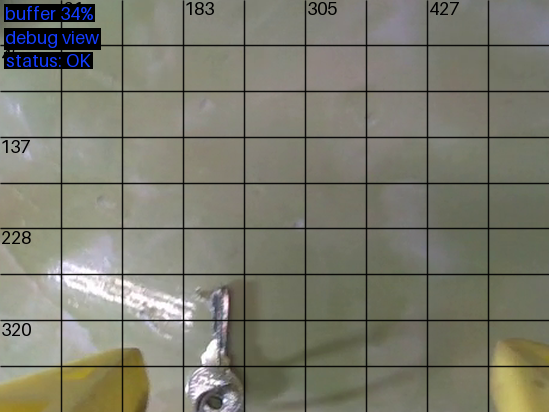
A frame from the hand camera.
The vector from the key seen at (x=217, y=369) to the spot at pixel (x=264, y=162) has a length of 5.7 centimeters.
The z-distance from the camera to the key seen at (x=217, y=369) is 12.7 centimeters.
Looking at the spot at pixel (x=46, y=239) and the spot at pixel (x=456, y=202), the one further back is the spot at pixel (x=46, y=239).
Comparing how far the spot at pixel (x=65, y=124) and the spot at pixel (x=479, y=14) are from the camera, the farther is the spot at pixel (x=65, y=124).
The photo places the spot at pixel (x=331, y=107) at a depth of 11.6 centimeters.
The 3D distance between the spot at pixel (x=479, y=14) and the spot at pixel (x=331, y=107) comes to 4.2 centimeters.
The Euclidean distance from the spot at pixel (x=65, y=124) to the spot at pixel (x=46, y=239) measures 3.2 centimeters.
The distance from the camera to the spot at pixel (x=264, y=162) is 12.1 centimeters.
